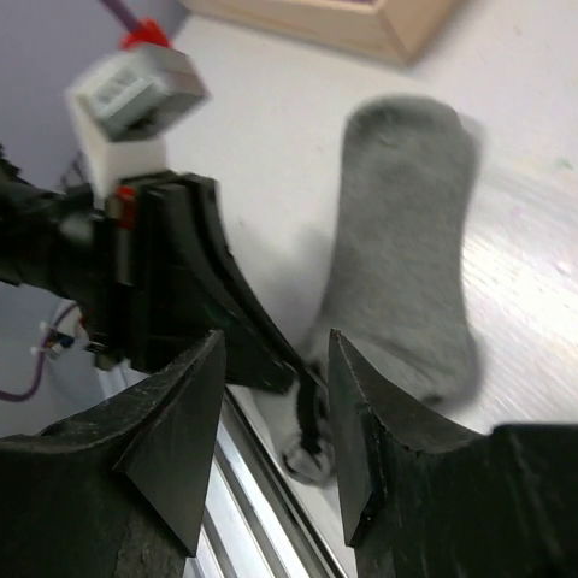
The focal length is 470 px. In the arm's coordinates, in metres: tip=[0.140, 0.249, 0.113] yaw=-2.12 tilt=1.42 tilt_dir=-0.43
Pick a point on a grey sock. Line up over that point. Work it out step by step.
Grey sock: at (395, 295)
Where the gripper would land: (428, 410)
Offset right in the picture ≈ -0.009 m
Offset up in the picture ≈ 0.063 m
Picture right, in the arm's axes = (cos(yaw), sin(yaw)) = (cos(-2.12), sin(-2.12)) = (-0.522, -0.853)
Picture up, in the arm's axes = (-sin(yaw), cos(yaw)) = (0.853, -0.522)
Move = offset right * picture right + offset up * picture up = -0.009 * (-0.522, -0.853) + 0.063 * (0.853, -0.522) = (0.058, -0.025) m
New position = tip + move = (0.140, 0.249) + (0.058, -0.025) = (0.198, 0.224) m
Distance to move = sqrt(0.058^2 + (-0.025)^2) = 0.063 m
Lined up already (within 0.02 m)? 0.063 >= 0.02, so no
